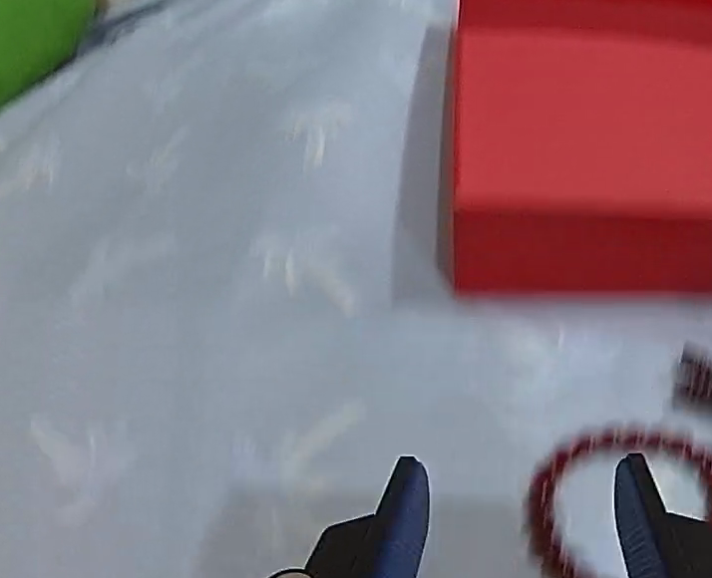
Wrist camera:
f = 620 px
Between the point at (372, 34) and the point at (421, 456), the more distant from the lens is the point at (372, 34).
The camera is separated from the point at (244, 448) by 191 millimeters.
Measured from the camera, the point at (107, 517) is 180 millimeters away.
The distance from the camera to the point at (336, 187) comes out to 275 millimeters.
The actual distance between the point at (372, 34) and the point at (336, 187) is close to 156 millimeters.
